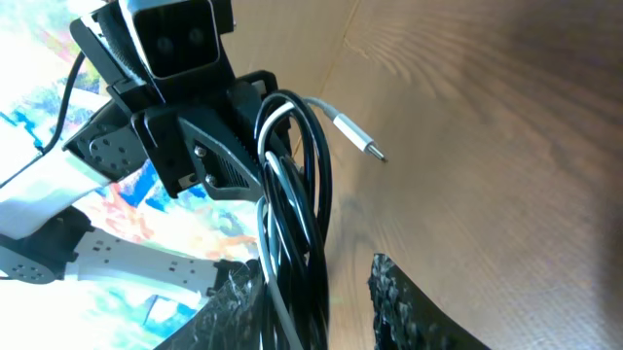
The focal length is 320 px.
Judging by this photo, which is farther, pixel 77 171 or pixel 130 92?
pixel 77 171

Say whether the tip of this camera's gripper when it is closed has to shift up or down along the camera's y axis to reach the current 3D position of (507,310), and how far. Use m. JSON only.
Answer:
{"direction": "down", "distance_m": 0.057}

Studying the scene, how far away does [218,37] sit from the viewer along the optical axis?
7.29 inches

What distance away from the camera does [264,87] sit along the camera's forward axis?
8.93 inches

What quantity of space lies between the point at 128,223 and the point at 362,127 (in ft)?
3.178

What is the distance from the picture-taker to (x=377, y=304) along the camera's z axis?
0.278ft

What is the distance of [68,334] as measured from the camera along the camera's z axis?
1.102m

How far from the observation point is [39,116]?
2.992ft

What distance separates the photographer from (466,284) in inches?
9.68

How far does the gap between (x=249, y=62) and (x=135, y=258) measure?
2.096 feet

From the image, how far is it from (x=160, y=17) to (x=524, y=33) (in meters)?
0.283

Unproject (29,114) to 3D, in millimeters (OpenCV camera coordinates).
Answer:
(-808, -172, 905)

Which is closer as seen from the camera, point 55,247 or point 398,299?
point 398,299

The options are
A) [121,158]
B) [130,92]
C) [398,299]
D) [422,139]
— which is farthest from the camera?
[422,139]

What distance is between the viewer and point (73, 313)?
3.533 feet

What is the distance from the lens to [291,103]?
0.436 ft

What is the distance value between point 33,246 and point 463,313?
0.480m

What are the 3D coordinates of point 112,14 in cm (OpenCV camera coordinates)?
(-13.5, -11.0, 21.5)

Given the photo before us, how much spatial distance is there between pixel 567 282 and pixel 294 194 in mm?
178

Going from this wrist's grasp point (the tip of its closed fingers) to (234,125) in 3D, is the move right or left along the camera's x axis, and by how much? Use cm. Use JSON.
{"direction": "left", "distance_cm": 4.6}

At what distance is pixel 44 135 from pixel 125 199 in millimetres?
300

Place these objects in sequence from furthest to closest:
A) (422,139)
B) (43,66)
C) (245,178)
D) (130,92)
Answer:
(43,66) > (422,139) > (130,92) > (245,178)

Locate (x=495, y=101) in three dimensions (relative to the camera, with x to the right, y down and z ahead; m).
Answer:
(0.164, -0.063, 0.274)

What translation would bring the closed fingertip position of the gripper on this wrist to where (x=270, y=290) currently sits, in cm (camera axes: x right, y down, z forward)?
(-1.2, 0.1, 0.3)

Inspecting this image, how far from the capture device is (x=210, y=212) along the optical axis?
3.798 feet

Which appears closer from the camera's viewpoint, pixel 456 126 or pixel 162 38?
pixel 162 38

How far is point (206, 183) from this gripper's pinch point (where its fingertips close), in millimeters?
132
